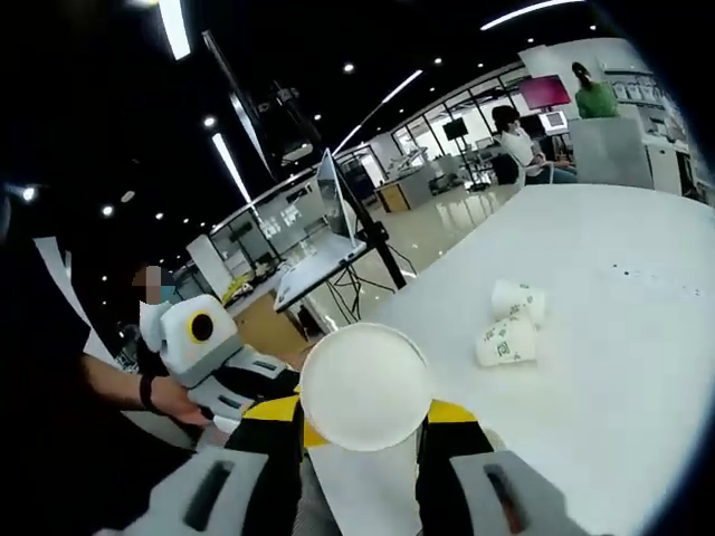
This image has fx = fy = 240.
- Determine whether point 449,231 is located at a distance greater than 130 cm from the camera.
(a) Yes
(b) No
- a
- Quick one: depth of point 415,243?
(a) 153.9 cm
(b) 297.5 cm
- b
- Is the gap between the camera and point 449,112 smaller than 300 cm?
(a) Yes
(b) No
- b
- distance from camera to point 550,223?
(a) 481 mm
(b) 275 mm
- a
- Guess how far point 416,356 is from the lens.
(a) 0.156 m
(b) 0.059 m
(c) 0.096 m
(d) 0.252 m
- c
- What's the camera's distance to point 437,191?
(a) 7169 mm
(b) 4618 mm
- b
